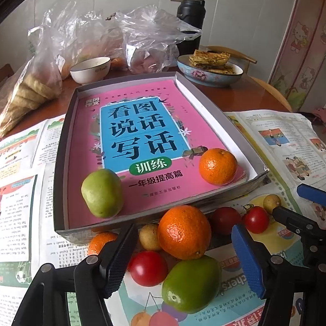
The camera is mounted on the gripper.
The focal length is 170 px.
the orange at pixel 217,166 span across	40 millimetres
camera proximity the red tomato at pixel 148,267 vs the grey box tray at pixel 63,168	the red tomato
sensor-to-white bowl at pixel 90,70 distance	293 millimetres
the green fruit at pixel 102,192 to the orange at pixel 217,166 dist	112 millimetres
